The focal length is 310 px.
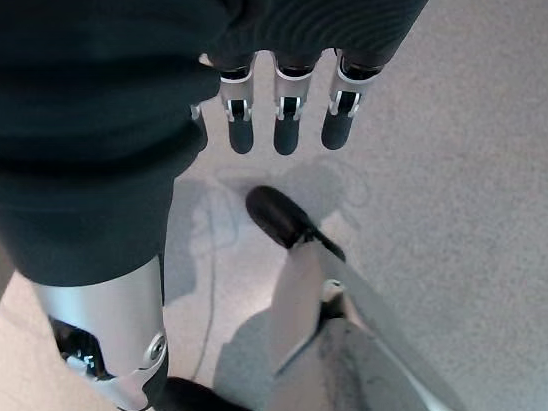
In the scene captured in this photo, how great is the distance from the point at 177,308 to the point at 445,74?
1.947 ft

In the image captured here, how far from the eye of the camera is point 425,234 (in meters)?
0.52

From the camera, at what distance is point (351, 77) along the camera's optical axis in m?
0.14

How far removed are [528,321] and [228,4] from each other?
2.062 ft

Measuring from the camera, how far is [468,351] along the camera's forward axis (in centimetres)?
50.7

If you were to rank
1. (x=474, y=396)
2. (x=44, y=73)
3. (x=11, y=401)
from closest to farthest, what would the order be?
(x=44, y=73) → (x=474, y=396) → (x=11, y=401)

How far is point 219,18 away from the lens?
6.5 cm

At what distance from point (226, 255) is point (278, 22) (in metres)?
0.49

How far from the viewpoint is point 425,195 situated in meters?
0.52

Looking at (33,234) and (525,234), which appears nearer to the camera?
(33,234)

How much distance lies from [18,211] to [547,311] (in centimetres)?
65.9

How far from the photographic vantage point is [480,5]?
0.53 m

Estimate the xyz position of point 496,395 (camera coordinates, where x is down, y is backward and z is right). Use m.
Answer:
(0.293, -0.499, 0.342)

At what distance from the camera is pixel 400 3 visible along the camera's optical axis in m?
0.08

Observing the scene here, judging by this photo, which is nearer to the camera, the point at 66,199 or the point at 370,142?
the point at 66,199

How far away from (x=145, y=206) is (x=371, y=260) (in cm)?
49.6

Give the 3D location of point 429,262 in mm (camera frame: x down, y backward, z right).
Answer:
(91, -519, 246)

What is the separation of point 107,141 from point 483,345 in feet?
2.01

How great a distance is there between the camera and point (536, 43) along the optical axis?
1.700ft

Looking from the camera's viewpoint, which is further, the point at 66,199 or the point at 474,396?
the point at 474,396

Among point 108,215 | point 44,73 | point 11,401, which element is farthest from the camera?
point 11,401

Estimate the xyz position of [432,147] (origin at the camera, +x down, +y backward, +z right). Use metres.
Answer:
(-0.092, -0.526, 0.251)

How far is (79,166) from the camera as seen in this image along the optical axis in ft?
0.20
